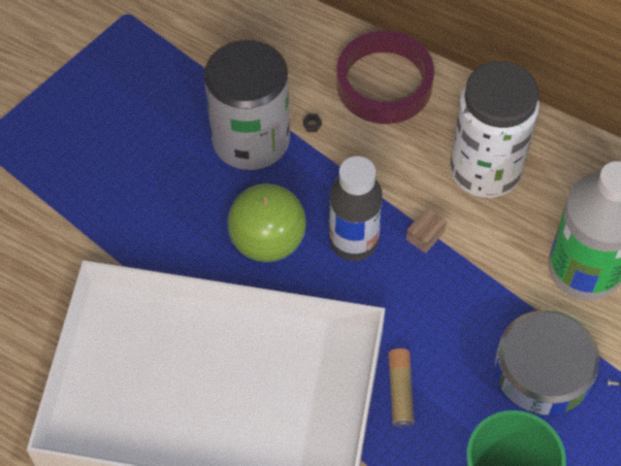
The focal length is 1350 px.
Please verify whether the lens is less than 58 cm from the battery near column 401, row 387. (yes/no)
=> no
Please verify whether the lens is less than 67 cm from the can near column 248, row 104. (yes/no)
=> no
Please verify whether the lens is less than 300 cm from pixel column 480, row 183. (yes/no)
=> yes
